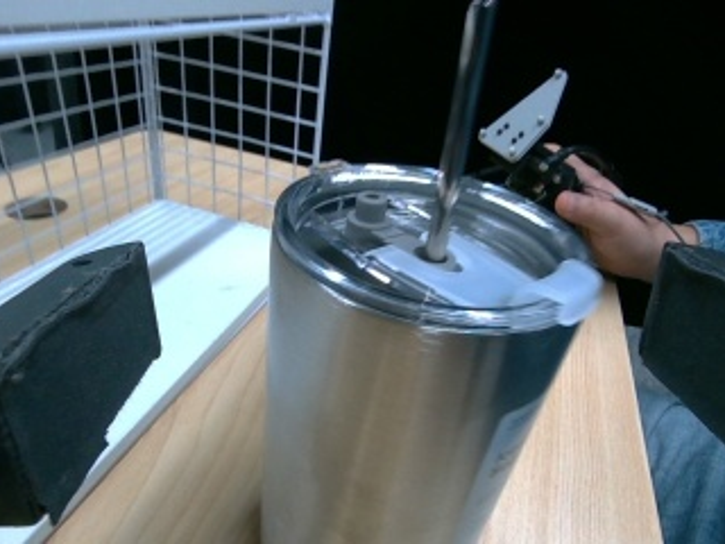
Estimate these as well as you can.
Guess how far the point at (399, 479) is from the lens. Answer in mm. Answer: 124
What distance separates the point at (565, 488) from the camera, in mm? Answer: 262
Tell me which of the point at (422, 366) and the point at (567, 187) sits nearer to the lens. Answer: point at (422, 366)
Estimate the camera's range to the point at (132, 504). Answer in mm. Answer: 224
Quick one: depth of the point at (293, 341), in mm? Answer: 122
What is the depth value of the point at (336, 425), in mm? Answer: 122
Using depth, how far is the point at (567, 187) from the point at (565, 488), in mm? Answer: 232
